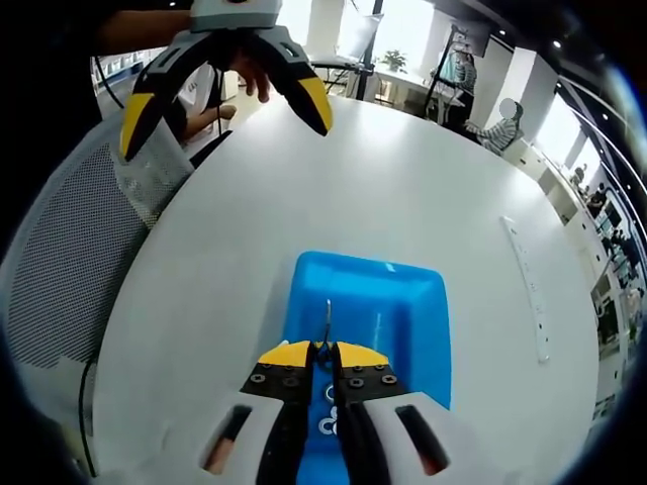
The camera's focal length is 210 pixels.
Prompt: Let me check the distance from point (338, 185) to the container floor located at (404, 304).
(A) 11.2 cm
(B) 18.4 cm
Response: B

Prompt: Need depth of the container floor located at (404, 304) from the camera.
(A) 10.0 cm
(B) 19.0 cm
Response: B

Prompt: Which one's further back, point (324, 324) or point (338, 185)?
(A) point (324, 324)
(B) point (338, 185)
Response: B

